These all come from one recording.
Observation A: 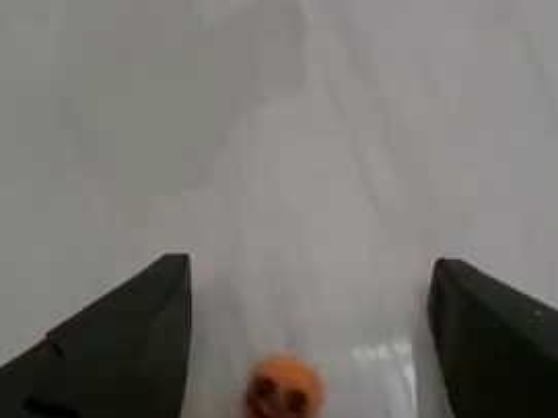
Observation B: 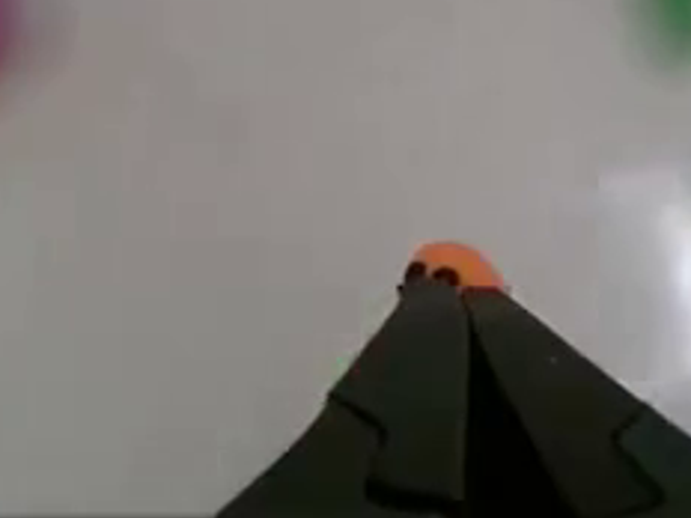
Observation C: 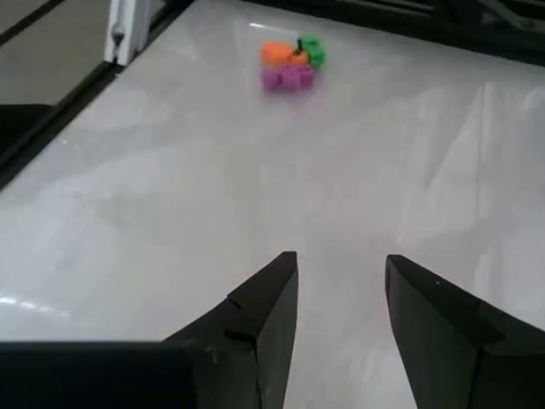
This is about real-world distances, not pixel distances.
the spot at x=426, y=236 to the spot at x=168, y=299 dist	5 inches
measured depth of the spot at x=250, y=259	7 inches
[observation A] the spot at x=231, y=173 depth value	5 inches
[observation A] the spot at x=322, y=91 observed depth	5 inches
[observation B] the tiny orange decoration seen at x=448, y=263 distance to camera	8 inches
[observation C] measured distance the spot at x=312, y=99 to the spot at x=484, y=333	8 inches
